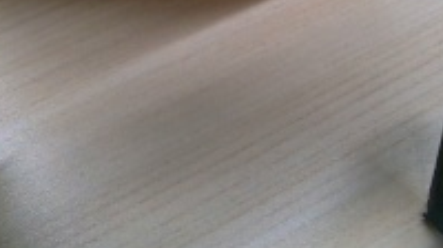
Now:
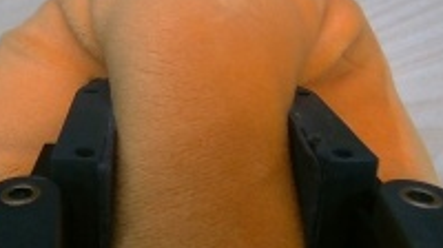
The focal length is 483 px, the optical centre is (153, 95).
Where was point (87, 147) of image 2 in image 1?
on the gripper
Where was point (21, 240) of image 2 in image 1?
on the gripper
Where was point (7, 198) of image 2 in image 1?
on the gripper
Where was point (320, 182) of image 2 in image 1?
on the gripper
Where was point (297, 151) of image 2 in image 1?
on the gripper
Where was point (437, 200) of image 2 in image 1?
on the gripper
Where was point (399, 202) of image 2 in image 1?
on the gripper
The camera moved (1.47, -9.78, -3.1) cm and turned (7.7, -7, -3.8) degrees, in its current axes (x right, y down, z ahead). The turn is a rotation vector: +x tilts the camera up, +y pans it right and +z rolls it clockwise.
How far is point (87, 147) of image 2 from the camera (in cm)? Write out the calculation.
In image 1: it moves with the camera, so can't triangulate
Estimated depth ≈ 7.9 cm
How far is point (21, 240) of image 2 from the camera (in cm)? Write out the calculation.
In image 1: it moves with the camera, so can't triangulate
Estimated depth ≈ 6.0 cm
